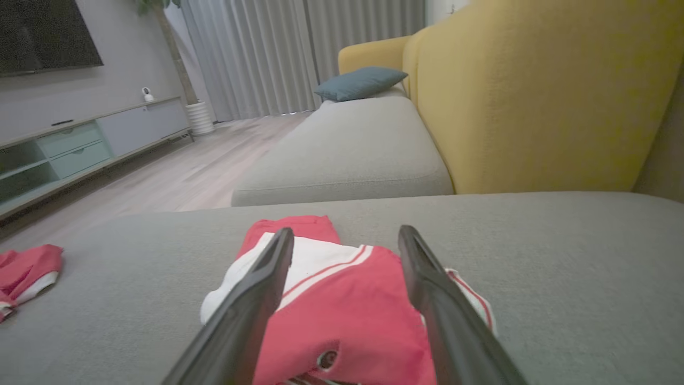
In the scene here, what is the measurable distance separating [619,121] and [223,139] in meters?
3.073

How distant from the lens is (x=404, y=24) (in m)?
3.085

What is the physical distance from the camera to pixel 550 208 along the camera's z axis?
345mm

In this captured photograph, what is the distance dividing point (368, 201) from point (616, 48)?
42.7 cm

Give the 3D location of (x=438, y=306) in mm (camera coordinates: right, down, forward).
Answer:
(27, 26, 74)

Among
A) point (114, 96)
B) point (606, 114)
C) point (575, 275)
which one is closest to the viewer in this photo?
point (575, 275)

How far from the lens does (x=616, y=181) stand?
0.456 m

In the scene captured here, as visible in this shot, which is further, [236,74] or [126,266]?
[236,74]

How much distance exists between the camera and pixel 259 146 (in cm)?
237.8

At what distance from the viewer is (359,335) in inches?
6.06

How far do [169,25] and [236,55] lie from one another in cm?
82.2

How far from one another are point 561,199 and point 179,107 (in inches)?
132.45

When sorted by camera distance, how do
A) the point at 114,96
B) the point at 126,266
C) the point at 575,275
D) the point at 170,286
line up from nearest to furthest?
the point at 575,275
the point at 170,286
the point at 126,266
the point at 114,96

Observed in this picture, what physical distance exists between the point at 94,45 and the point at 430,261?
3.374 meters

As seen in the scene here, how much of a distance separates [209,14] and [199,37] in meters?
0.333

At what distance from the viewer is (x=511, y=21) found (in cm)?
39.0

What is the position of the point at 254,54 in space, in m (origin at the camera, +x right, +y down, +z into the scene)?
(-1.171, -2.118, 3.454)

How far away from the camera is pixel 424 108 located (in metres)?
1.107

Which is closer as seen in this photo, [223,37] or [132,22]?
[132,22]

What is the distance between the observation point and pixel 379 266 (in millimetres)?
219

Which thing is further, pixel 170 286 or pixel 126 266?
pixel 126 266

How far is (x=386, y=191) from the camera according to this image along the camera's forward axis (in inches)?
23.25

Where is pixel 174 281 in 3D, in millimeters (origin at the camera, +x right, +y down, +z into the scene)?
(-200, 81, 310)
